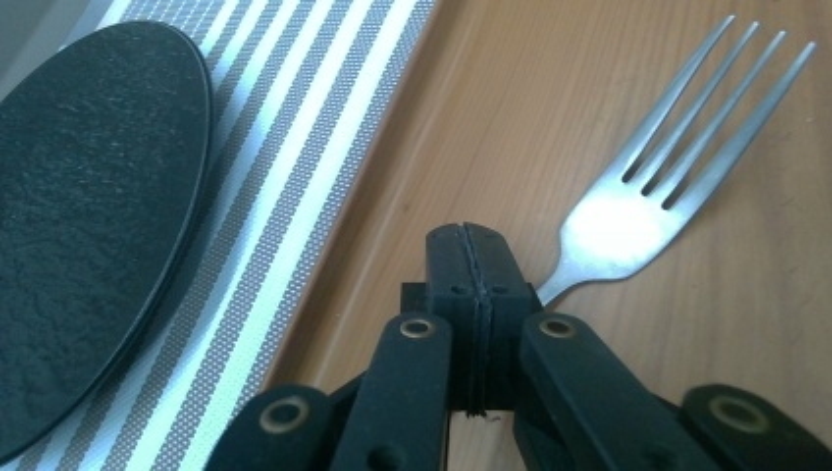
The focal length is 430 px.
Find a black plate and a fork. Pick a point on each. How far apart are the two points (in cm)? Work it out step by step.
Black plate: at (104, 116), depth ~ 21.2 cm
Fork: at (636, 207), depth ~ 10.7 cm
Offset in the image plane ~ 21.9 cm
Depth offset = 21.2 - 10.7 = 10.5 cm
Total distance = sqrt(offset in the image plane**2 + depth offset**2) = sqrt(21.9**2 + 10.5**2) = 24.3 cm
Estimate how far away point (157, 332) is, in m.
0.16
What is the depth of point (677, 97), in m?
0.11
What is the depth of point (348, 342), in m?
0.13
